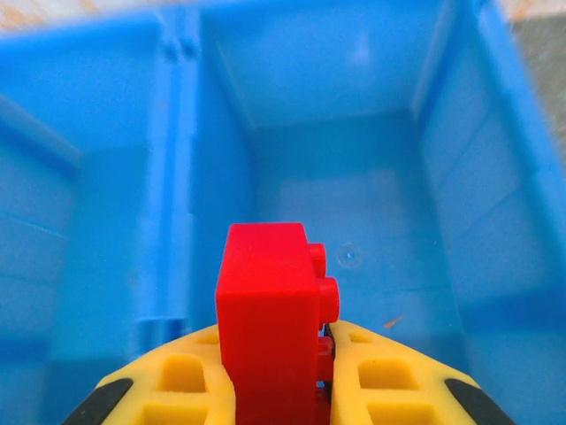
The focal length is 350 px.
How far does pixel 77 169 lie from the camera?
0.286m

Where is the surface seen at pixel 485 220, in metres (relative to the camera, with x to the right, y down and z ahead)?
(0.098, 0.006, 0.169)

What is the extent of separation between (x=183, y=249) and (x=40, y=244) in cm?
17.3

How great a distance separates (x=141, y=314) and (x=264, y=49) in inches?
6.34

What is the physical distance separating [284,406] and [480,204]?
0.147 metres

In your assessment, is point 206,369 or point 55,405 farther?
point 55,405

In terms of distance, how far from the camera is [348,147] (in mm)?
261

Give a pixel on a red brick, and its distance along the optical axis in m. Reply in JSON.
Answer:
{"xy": [266, 311], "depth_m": 0.064}

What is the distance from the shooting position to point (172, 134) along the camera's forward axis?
15.4 centimetres

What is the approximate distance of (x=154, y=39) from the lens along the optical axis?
0.633ft

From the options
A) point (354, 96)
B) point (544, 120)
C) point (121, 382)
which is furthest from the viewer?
point (354, 96)

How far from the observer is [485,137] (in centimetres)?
16.1

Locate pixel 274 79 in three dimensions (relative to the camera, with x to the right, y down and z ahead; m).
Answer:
(-0.008, -0.086, 0.228)

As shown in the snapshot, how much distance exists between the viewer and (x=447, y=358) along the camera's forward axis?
204mm

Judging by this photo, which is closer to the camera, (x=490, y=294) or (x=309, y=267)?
(x=309, y=267)

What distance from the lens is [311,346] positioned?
67 millimetres

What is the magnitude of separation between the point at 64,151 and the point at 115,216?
6.7cm

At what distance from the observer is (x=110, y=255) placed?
0.260 m
